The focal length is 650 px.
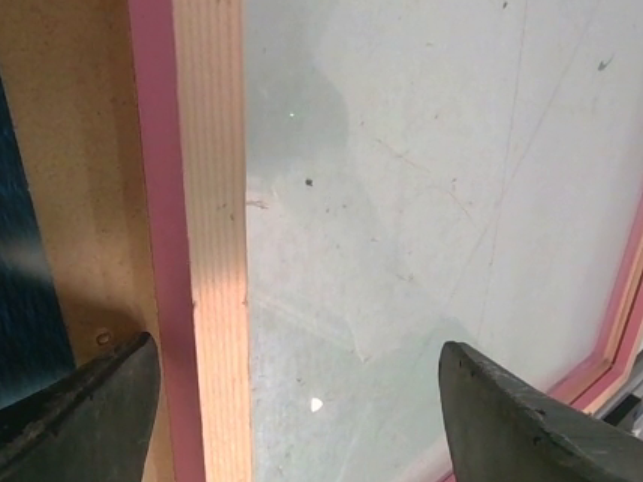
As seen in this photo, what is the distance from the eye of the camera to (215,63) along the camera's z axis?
4.95 inches

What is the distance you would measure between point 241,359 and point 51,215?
0.060m

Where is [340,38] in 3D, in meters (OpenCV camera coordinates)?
(0.005, -0.052, 0.169)

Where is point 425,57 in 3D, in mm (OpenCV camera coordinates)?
(31, -54, 196)

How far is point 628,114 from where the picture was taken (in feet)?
1.048

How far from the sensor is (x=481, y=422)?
0.374ft

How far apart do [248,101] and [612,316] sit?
0.339m

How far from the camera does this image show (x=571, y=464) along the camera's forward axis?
3.06 inches

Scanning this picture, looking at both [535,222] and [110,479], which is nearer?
[110,479]

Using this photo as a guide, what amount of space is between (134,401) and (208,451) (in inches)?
1.50

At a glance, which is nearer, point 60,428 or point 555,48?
point 60,428

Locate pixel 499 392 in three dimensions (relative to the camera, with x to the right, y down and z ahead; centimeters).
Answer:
(2.9, 2.5, 10.7)

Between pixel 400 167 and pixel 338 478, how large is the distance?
0.126 metres

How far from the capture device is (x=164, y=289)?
0.487 feet

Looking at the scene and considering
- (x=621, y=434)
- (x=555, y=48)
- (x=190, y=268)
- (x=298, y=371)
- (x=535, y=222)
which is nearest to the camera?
(x=621, y=434)

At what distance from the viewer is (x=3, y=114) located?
0.371ft

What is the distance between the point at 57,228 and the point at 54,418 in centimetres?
4.6

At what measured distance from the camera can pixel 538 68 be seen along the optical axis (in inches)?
9.61

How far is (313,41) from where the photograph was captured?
6.41 inches

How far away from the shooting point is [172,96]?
0.124m

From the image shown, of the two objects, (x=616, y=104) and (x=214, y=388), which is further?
(x=616, y=104)

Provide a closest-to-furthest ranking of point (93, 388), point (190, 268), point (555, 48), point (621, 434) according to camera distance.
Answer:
point (621, 434), point (93, 388), point (190, 268), point (555, 48)

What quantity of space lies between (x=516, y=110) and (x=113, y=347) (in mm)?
171
